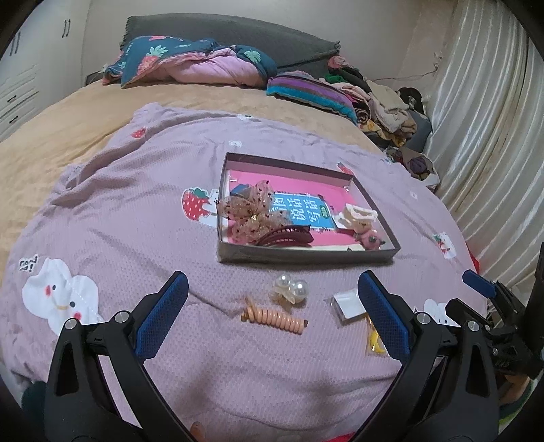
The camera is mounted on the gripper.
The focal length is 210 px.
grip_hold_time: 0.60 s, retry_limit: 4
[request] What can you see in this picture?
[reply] I see a bed with a pale floral sheet, an open shallow box of hair accessories, a few small items lying near it, folded bedding and a pile of clothes behind, and black gripper fingers at the bottom edge.
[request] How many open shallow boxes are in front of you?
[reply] There is one open shallow box.
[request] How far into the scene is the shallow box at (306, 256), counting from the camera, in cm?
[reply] 27.2cm
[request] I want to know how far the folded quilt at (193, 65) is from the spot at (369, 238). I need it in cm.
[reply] 125.8cm
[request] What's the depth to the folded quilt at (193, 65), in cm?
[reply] 92.2cm
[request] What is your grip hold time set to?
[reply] My grip hold time is set to 0.60 s.
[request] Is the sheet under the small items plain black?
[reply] No, it's pale lavender with a floral pattern.
